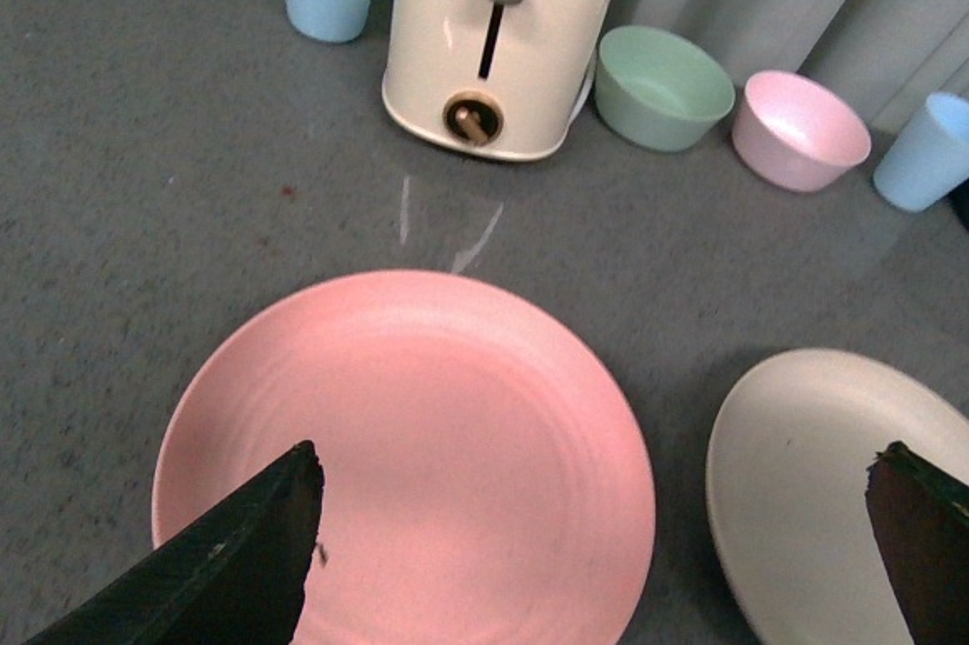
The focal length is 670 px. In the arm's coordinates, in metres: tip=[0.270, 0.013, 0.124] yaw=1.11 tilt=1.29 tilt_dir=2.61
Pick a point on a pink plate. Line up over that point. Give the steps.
Pink plate: pixel (491, 510)
Spot straight below the gripper: below the image
Gap right in the image ~ 0.025 m
Gap up in the image ~ 0.104 m
Image right, in the arm's axes = (cos(yaw), sin(yaw)) = (cos(1.11), sin(1.11)) = (0.445, 0.896)
Image up, in the arm's axes = (-sin(yaw), cos(yaw)) = (-0.896, 0.445)
Move = gap right * image right + gap up * image up = 0.025 * (0.445, 0.896) + 0.104 * (-0.896, 0.445) = (-0.082, 0.069) m
Goal = tip + move = (0.270, 0.013) + (-0.082, 0.069) = (0.188, 0.082) m
Length of the move = sqrt((-0.082)**2 + 0.069**2) = 0.107 m
Already lined up (within 0.02 m)? 0.107 >= 0.02, so no
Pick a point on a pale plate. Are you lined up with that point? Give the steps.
Pale plate: pixel (803, 425)
Spot straight below the gripper: below the image
Gap right in the image ~ 0.213 m
Gap up in the image ~ 0.180 m
Image right, in the arm's axes = (cos(yaw), sin(yaw)) = (cos(1.11), sin(1.11)) = (0.445, 0.896)
Image up, in the arm's axes = (-sin(yaw), cos(yaw)) = (-0.896, 0.445)
Move = gap right * image right + gap up * image up = 0.213 * (0.445, 0.896) + 0.180 * (-0.896, 0.445) = (-0.066, 0.271) m
Goal = tip + move = (0.270, 0.013) + (-0.066, 0.271) = (0.204, 0.284) m
Length of the move = sqrt((-0.066)**2 + 0.271**2) = 0.279 m
Lined up (within 0.02 m)? 0.279 >= 0.02, so no
